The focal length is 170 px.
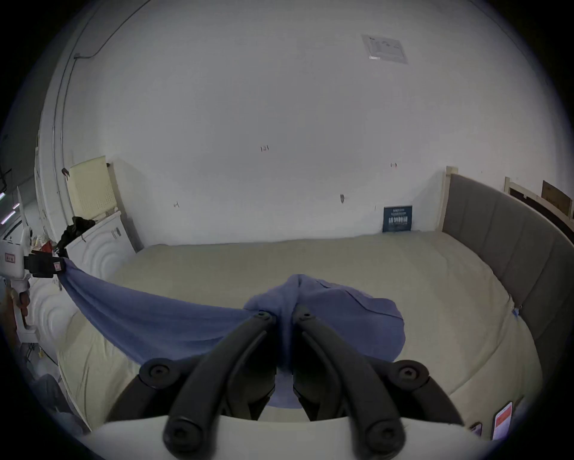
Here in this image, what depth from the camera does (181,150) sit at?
0.77 meters

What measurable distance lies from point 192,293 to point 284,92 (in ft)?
3.05

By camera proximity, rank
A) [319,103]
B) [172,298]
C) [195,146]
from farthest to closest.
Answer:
[195,146]
[319,103]
[172,298]

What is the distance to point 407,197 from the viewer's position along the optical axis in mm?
721

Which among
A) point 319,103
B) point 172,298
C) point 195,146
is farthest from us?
point 195,146

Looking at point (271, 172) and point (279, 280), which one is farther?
point (271, 172)

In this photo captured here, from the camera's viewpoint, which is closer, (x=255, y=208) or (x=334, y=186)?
(x=334, y=186)

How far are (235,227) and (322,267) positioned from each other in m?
0.54

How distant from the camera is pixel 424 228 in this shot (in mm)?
760

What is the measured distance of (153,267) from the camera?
0.76 metres

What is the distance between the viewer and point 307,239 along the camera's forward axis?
2.820ft

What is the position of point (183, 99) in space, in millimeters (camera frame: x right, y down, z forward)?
(-565, -712, 630)

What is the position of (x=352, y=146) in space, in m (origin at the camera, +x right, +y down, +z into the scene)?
(0.295, -0.375, 0.670)

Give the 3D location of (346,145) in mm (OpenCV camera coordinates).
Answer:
(265, -379, 672)

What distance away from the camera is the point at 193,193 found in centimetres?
87.2

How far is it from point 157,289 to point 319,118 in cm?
104.5

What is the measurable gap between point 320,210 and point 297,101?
531 millimetres

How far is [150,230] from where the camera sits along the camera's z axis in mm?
1066

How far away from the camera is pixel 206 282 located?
0.62 m

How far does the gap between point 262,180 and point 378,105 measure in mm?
664

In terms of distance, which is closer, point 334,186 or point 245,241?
point 334,186

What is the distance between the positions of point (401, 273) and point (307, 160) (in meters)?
0.61

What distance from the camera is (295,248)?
2.602 feet
